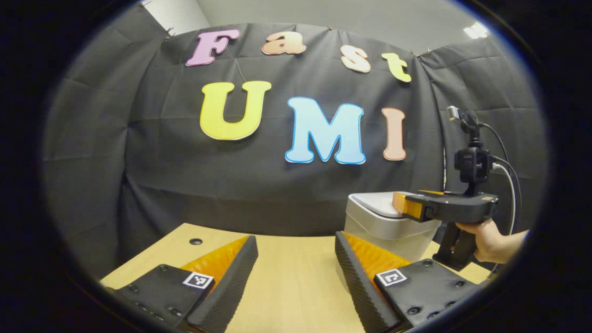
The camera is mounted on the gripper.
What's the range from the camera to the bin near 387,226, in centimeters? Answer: 27.5 centimeters
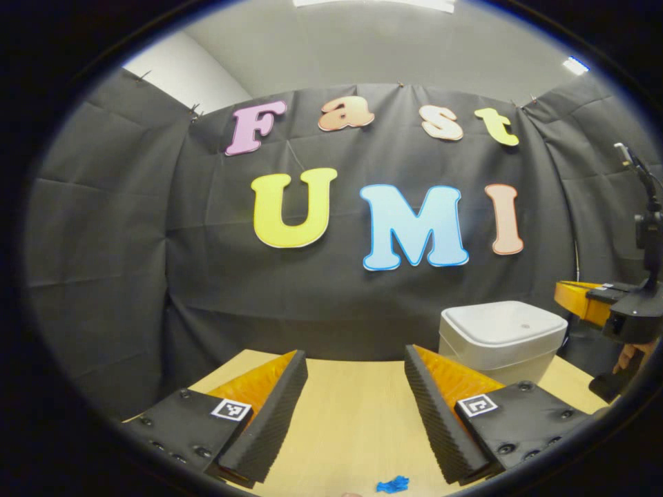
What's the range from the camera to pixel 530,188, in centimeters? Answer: 74.0 centimeters
